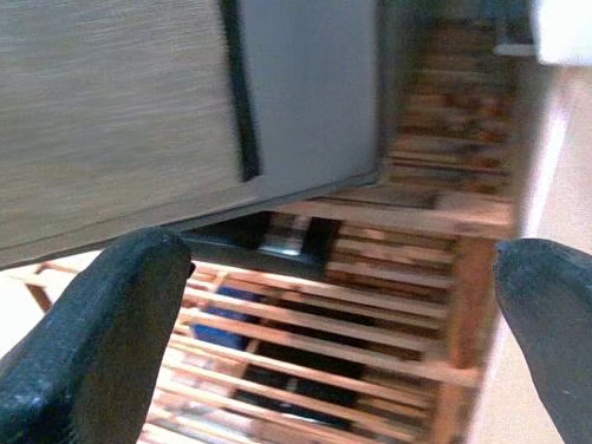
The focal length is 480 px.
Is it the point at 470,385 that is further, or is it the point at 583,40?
the point at 470,385

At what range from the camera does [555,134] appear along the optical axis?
0.222 meters

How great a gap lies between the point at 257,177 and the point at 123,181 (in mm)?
80

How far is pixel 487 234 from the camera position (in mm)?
310

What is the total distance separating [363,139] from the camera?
313 mm

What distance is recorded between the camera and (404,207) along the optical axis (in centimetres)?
32.9

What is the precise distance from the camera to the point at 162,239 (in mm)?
89

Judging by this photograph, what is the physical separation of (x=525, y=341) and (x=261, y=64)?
20.8 cm

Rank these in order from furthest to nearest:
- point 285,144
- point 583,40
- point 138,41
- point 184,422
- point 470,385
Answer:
point 184,422
point 470,385
point 285,144
point 138,41
point 583,40

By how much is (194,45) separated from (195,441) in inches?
31.07

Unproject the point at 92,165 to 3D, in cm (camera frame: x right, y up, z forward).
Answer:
(-11.3, 3.1, 26.8)

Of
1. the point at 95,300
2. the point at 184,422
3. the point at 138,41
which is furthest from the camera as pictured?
the point at 184,422

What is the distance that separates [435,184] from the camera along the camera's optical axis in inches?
13.65

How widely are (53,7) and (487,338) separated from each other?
35.8cm

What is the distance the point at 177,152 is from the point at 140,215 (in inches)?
1.99

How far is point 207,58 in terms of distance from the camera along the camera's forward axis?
248mm

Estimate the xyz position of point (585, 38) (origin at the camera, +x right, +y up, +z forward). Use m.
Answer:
(0.118, 0.075, 0.192)

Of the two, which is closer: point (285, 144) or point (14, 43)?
point (14, 43)

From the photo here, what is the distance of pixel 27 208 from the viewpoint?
281mm

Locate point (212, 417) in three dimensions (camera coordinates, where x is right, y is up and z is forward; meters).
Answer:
(-0.150, -0.349, 0.865)

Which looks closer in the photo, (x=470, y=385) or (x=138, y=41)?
(x=138, y=41)

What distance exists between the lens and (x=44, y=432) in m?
0.057
